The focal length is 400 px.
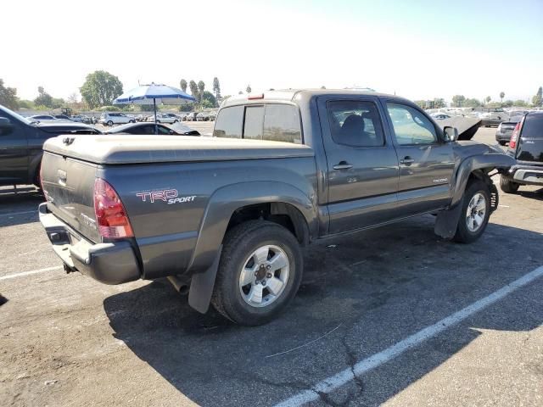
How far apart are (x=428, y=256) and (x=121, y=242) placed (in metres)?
3.82

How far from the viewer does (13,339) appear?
3.14m

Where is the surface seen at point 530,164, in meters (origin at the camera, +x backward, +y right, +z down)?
(-7.95, 5.11, -0.76)

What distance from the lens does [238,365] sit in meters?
2.85

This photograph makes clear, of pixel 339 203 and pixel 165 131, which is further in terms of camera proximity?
pixel 165 131

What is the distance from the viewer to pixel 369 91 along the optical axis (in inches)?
178

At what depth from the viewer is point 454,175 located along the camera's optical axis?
5.07m

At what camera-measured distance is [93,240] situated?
2865 millimetres

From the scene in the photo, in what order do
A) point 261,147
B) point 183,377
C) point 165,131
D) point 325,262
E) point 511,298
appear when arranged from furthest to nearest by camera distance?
point 165,131 > point 325,262 > point 511,298 > point 261,147 > point 183,377

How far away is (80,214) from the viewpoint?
9.80ft

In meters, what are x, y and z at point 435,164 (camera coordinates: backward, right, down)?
(-4.79, 1.95, -0.47)

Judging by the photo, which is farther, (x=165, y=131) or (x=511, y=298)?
(x=165, y=131)

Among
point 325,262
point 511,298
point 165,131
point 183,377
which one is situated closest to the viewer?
point 183,377

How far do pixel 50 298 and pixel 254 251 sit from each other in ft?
6.96

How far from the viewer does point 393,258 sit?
498 cm

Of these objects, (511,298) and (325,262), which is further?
(325,262)

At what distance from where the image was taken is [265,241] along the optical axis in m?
3.29

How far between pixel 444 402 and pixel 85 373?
92.6 inches

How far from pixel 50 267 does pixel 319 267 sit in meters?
3.10

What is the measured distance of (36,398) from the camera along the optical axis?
8.21 feet

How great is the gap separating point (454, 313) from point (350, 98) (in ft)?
7.38

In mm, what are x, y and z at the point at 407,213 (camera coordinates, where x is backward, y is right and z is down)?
(-4645, 1570, 112)

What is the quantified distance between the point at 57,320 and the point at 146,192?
1672 mm
